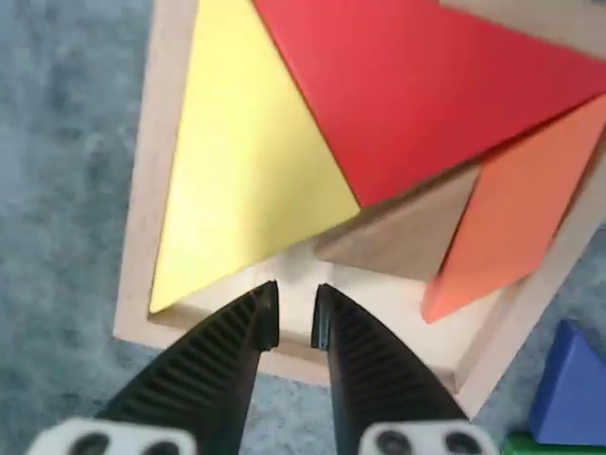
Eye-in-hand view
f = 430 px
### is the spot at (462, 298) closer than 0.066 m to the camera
No

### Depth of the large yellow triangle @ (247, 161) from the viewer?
Approximately 0.119 m.

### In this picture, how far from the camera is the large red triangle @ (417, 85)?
Maybe 0.109 m.

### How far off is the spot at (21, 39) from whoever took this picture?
Roughly 0.113 m.

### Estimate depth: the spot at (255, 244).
0.129 m or so.

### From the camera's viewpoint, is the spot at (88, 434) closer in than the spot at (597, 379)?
Yes

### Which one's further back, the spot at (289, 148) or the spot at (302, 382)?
The spot at (302, 382), it's more distant.

